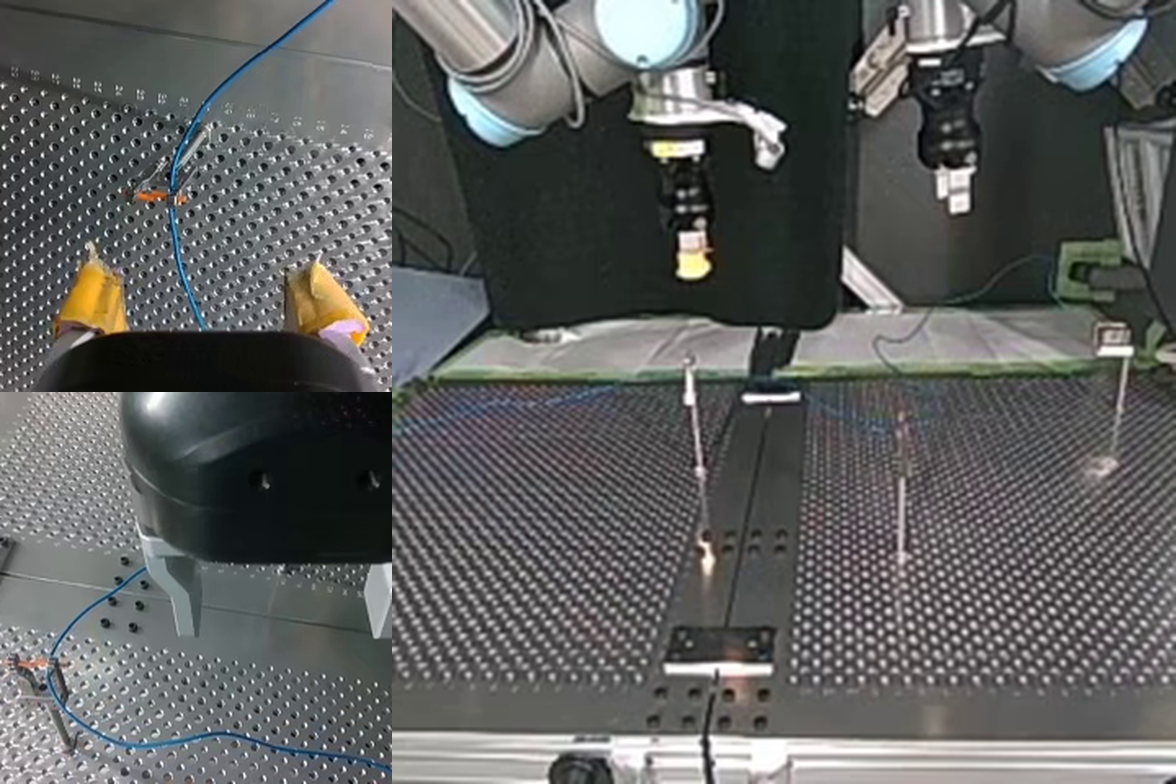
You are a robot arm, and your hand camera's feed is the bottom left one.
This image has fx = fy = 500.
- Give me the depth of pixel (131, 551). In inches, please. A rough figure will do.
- 25 inches.
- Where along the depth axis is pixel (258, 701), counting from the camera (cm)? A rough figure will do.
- 52 centimeters.
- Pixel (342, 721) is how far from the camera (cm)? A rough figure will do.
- 51 centimeters.
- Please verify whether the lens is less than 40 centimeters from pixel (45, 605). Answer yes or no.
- No.
